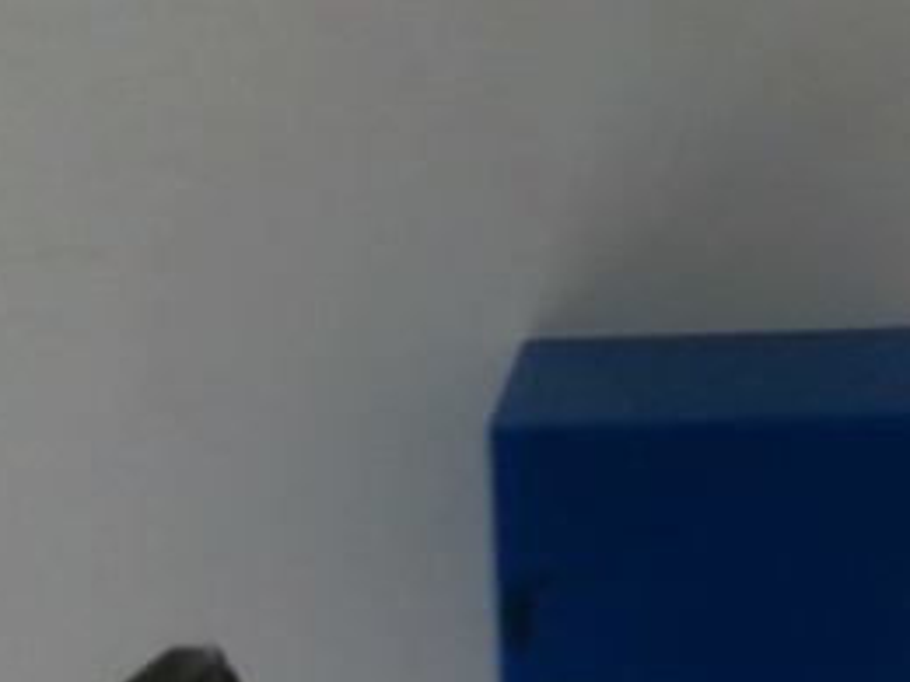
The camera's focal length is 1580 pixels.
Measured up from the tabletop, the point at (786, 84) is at zero centimetres.
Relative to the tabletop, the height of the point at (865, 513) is five centimetres.
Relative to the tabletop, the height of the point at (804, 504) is five centimetres.
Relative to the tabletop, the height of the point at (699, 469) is five centimetres.
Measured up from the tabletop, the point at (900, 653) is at five centimetres.
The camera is nineteen centimetres above the tabletop.
